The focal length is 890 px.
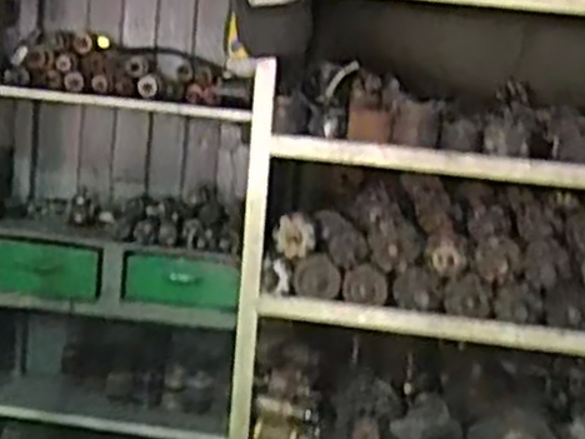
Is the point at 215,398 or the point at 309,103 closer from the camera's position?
the point at 309,103

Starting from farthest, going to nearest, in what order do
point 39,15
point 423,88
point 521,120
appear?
point 39,15
point 423,88
point 521,120

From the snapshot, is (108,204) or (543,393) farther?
(108,204)

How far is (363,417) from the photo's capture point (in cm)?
189.0

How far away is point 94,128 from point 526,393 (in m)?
1.27

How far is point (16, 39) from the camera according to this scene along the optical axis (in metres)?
2.31

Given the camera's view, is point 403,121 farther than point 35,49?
No

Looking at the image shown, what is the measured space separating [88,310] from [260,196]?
1.967 feet

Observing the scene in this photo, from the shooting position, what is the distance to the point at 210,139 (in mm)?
2330

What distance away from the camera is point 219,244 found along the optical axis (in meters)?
2.08

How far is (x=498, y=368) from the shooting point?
2.12 m

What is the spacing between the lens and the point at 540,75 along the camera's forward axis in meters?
2.00

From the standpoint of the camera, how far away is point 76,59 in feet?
7.08

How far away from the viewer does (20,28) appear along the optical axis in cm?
229.2

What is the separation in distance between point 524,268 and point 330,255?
1.274ft

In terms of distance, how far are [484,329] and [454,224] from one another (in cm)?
22.8

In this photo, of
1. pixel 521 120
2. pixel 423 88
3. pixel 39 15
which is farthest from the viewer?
pixel 39 15

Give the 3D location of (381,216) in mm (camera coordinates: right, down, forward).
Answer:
(184, -5, 1811)

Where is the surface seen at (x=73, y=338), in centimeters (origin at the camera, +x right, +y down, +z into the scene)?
(-58.2, 31.5, 239.7)

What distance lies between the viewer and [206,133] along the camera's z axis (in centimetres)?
232.6

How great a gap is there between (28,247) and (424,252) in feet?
3.08

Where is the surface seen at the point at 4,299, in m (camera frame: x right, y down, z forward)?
(-0.697, 0.193, 2.188)

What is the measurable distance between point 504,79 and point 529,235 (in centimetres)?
39.6
